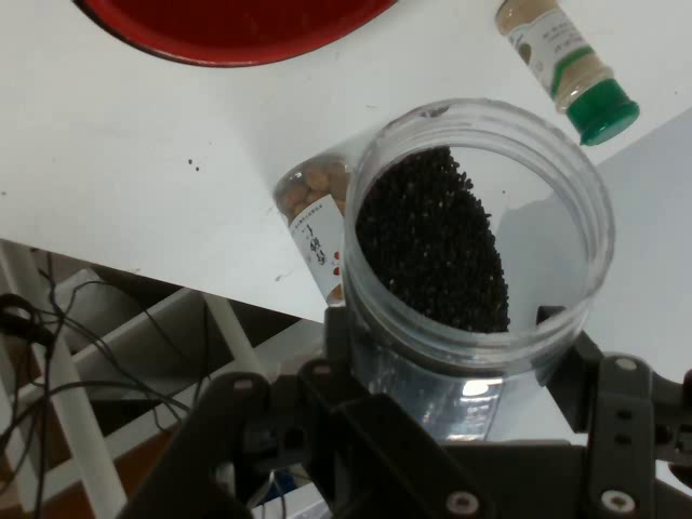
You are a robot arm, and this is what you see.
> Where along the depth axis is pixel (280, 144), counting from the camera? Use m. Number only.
0.418
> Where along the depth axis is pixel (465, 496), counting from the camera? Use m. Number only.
0.093
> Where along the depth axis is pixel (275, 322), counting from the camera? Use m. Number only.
1.475
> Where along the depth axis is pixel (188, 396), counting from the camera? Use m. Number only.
1.355
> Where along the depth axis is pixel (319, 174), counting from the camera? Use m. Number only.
0.453
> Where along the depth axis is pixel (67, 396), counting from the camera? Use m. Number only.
0.821
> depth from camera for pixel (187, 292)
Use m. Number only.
1.335
